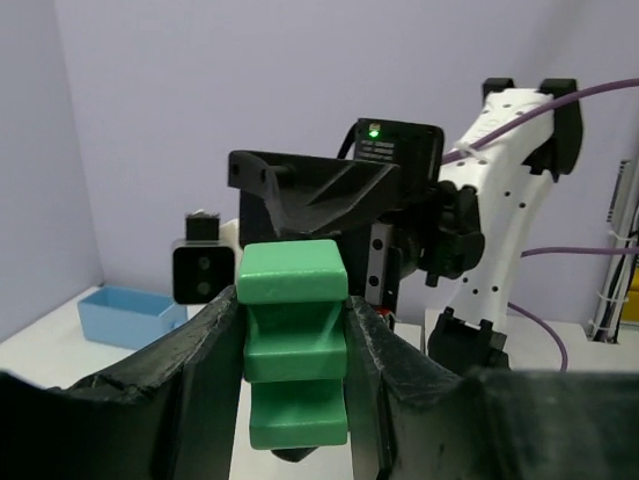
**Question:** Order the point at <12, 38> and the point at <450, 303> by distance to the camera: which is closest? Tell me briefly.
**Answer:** Looks like the point at <450, 303>.

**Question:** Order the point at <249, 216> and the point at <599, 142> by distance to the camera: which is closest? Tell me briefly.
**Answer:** Looks like the point at <249, 216>.

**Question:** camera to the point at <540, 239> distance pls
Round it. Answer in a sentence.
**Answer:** The camera is 78 cm from the point at <540, 239>.

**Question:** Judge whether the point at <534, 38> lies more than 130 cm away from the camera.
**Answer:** no

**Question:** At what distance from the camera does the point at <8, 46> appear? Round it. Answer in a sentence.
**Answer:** Its depth is about 74 cm.

